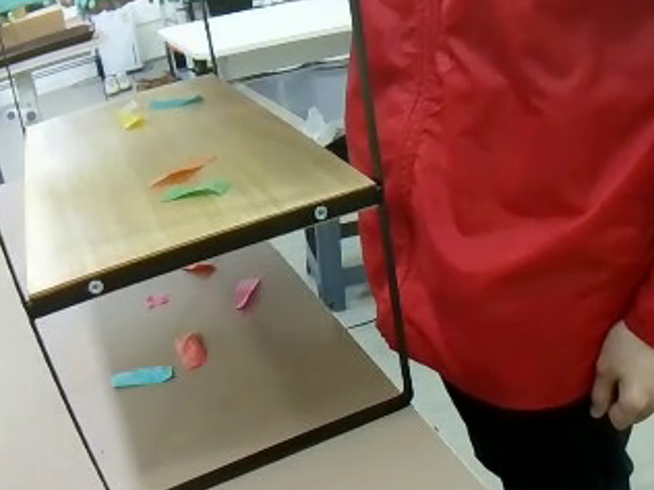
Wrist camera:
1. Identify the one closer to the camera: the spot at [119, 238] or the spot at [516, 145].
the spot at [119, 238]
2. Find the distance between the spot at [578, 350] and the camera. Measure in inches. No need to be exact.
about 23 inches
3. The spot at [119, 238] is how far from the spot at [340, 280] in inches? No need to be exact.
about 76 inches
